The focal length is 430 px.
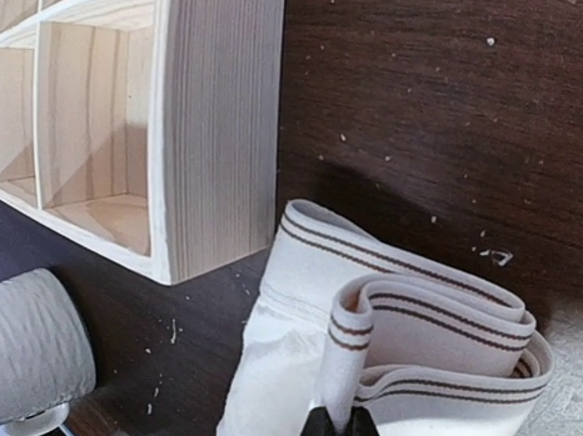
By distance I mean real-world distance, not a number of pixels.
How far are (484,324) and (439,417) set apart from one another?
2.7 centimetres

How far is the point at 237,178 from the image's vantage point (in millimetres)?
130

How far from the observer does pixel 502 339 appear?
94 millimetres

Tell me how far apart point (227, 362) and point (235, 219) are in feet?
0.274

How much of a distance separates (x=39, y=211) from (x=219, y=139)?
99 mm

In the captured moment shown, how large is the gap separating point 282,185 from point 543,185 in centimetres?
8.5

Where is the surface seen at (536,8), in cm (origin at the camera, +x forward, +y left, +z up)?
(8.8, -6.3, 5.5)

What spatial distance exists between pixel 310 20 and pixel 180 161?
0.063 m

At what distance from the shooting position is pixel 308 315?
0.118 metres

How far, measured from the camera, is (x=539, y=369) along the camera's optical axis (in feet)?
0.304

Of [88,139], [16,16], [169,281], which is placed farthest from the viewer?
[16,16]

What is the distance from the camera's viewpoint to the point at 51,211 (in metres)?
0.159

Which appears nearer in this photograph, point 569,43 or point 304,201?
point 569,43

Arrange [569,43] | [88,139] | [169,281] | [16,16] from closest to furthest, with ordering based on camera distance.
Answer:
[569,43]
[169,281]
[88,139]
[16,16]

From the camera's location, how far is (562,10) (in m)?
0.084

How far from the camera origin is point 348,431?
0.084 metres

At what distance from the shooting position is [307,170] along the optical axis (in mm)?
139

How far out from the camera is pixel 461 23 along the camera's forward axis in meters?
0.101

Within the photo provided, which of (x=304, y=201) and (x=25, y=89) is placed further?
(x=25, y=89)

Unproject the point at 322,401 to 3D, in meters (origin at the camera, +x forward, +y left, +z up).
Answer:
(0.089, -0.006, -0.041)

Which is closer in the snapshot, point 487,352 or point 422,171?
point 487,352

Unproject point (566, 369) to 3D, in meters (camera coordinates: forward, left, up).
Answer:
(0.101, -0.079, -0.046)
